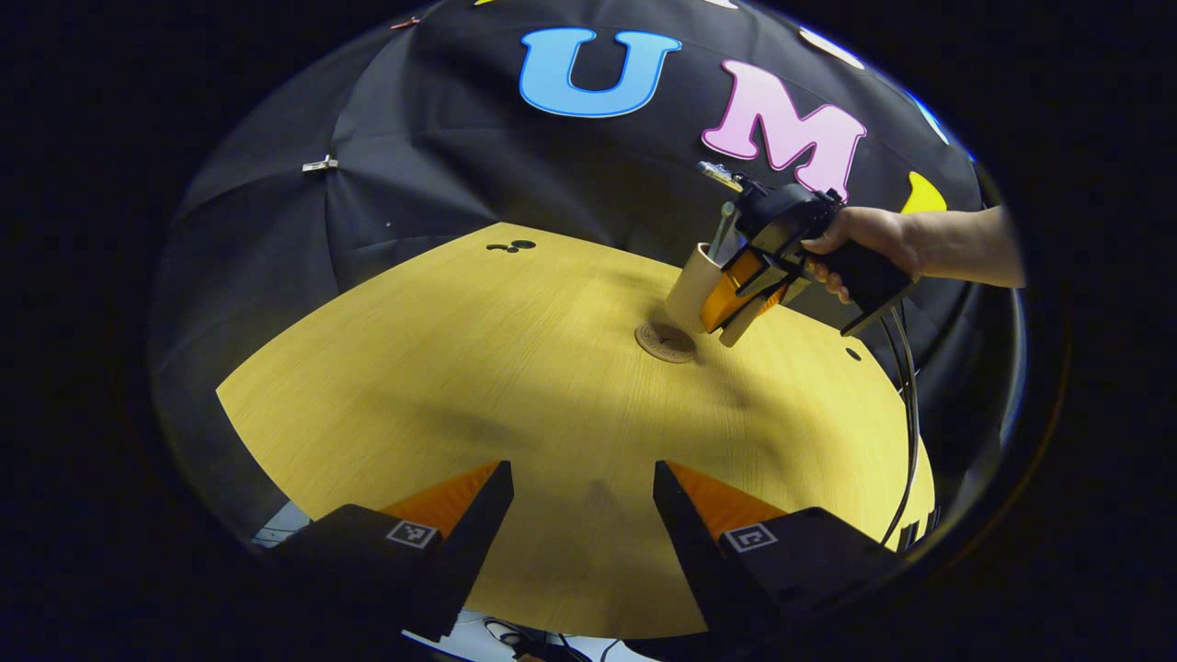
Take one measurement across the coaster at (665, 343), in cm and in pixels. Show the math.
Physical size ≈ 8.8 cm
Edges: (635, 330), (695, 354)
Size in the image = √((695 - 635)² + (354 - 330)²) = 65 px
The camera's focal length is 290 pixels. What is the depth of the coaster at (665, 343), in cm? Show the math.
Depth = focal length × physical size / size in the image = 290 × 8.8 / 65 = 39.3 cm
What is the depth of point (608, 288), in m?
0.481
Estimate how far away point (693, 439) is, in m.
0.252
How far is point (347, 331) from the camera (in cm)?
26.1
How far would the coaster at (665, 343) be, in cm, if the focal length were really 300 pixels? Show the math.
Depth = focal length × physical size / size in the image = 300 × 8.8 / 65 = 40.6 cm
